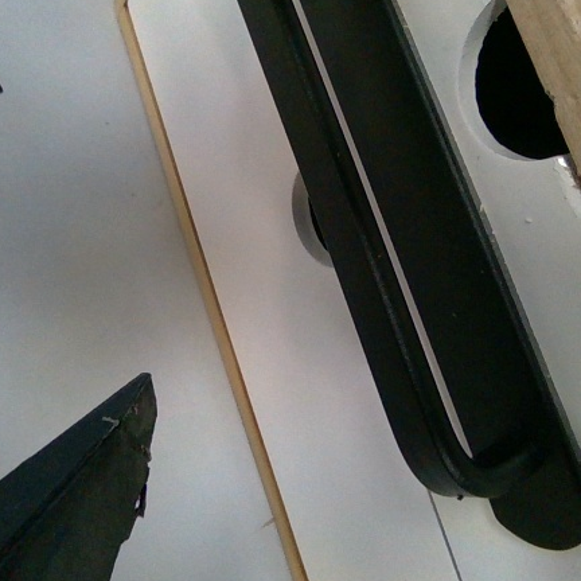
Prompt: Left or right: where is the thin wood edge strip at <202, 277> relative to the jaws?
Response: Left for the thin wood edge strip at <202, 277>.

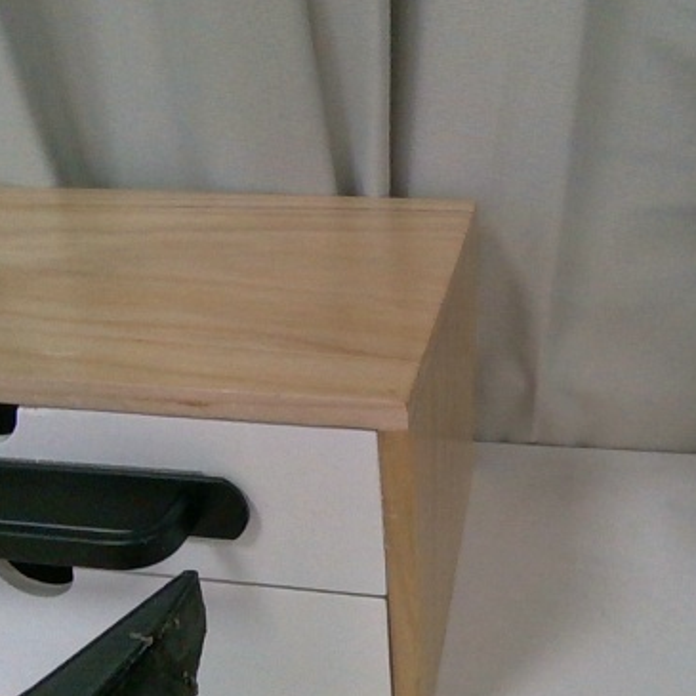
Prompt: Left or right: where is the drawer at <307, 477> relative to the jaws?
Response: Left for the drawer at <307, 477>.

